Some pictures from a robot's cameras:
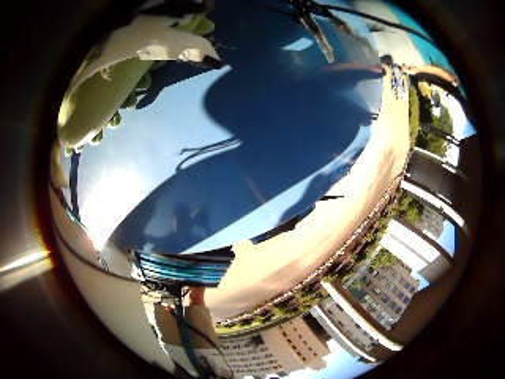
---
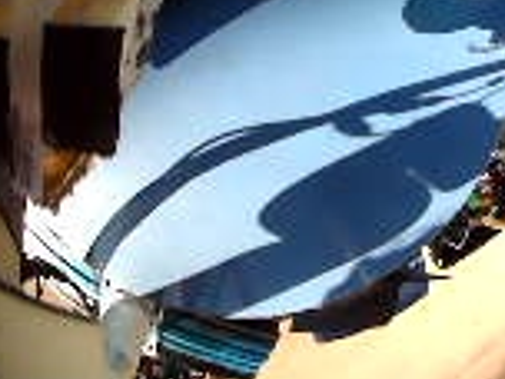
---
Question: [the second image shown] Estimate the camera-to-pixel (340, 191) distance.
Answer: 367 mm, roughly.

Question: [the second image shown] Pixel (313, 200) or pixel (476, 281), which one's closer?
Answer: I'd say pixel (313, 200).

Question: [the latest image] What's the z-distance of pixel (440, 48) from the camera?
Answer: 284 mm from the camera.

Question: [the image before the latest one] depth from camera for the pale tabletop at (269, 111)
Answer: Roughly 120 mm from the viewpoint.

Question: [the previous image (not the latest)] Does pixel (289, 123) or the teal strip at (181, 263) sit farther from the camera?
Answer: The teal strip at (181, 263) is further.

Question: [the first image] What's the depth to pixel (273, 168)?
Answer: I'd estimate 149 mm.

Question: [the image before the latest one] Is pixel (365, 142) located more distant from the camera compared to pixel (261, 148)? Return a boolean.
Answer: true

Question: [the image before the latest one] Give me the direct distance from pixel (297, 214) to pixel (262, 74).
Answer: The distance is about 212 mm.

